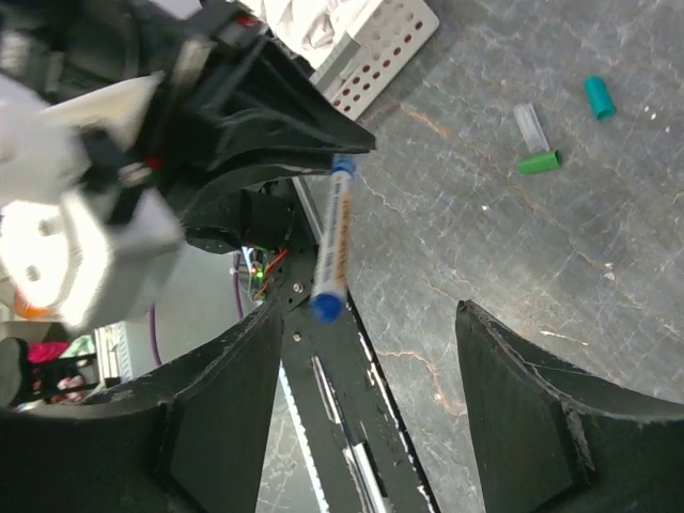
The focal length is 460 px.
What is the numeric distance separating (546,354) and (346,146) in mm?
172

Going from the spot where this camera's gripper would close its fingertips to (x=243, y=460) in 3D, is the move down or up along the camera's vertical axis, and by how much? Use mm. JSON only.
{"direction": "down", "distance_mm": 29}

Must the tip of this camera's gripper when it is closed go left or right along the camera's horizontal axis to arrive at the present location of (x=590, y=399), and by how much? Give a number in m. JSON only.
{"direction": "right", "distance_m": 0.031}

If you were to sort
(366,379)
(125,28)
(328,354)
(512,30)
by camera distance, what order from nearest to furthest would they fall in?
1. (125,28)
2. (512,30)
3. (366,379)
4. (328,354)

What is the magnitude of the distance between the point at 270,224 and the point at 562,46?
319 millimetres

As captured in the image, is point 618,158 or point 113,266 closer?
point 113,266

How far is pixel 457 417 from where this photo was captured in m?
0.37

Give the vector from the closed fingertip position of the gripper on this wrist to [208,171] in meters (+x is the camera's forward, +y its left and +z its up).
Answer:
(0.039, 0.061, 0.051)

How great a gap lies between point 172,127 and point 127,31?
0.04 m

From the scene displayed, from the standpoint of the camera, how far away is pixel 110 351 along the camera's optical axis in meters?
0.84

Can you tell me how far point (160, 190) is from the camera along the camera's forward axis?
182mm

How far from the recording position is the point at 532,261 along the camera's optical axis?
0.34 m

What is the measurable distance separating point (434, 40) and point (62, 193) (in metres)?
0.40

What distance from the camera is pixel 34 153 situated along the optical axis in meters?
0.12

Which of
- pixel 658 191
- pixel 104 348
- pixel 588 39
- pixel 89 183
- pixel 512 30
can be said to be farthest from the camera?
pixel 104 348

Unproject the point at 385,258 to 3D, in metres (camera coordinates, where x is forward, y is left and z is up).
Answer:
(0.439, -0.042, -0.001)

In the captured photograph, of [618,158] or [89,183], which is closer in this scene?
[89,183]

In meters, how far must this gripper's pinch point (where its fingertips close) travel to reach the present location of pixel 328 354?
0.33

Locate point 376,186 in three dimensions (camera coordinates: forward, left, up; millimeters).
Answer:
(459, -36, 70)

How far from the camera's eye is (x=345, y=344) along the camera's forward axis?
0.46 metres

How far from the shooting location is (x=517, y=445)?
0.276 ft

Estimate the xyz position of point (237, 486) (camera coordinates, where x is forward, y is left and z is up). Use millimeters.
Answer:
(102, 22, -50)

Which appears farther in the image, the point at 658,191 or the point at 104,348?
the point at 104,348

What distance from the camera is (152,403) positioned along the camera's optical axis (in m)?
0.07

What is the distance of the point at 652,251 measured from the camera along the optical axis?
285 mm

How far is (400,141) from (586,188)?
18.4 centimetres

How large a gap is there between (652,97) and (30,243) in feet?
1.16
